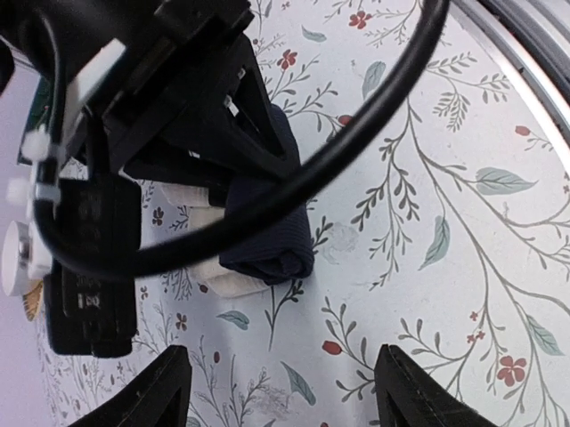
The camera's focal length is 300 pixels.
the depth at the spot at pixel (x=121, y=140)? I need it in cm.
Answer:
10.7
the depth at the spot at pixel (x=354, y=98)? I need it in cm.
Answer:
17.8
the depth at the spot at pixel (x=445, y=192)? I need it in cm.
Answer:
14.0
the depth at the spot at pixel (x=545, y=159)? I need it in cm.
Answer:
11.3
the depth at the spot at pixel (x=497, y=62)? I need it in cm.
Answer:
13.3
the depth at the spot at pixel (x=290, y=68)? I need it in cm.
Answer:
20.9
